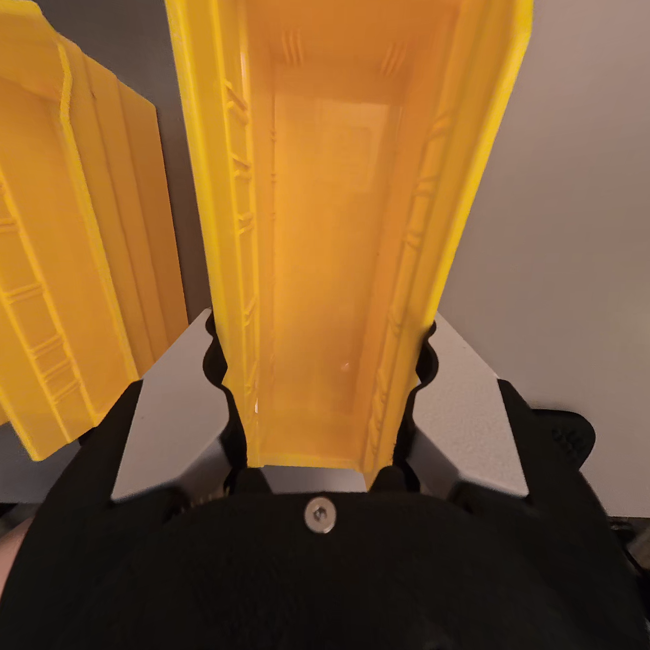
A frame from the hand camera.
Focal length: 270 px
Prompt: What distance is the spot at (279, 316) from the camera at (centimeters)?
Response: 22.4 centimeters, roughly.

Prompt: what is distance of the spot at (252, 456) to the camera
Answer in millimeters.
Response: Looks like 192 millimeters.

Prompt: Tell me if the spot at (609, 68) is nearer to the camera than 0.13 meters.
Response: no

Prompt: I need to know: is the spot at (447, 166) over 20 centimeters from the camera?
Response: no

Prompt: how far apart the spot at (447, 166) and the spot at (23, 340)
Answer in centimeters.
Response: Around 29.9 centimeters, point to point.

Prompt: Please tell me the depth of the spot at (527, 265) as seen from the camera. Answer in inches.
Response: Looks like 10.0 inches.

